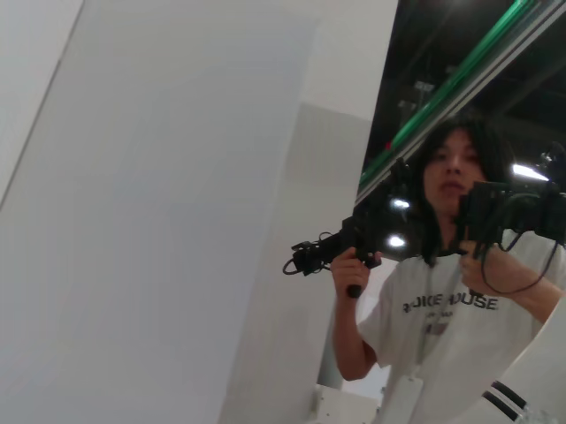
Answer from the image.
Q1. how far away is the spot at pixel (279, 152) from the camera in this shot
Measure in inches. Just the number.
A1. 35.7

Q2. Can you tell how far the spot at pixel (309, 175) is from the camera? Measure in inches. Just the number.
A2. 82.4

Q3. Checking: how far is the spot at pixel (263, 325) from my camera right now? Measure in inches. Just the number.
A3. 74.9

Q4. Find the real distance, not the image one, between the spot at pixel (173, 158) and the spot at pixel (140, 190). Measure in inches. Just the number.
A4. 2.9

Q5. Which is nearer to us in this shot, the spot at pixel (457, 171) or the spot at pixel (173, 158)?
A5. spot at pixel (173, 158)

Q6. Depth to the spot at pixel (140, 190), please. Measure in inches. Just the number.
A6. 32.8

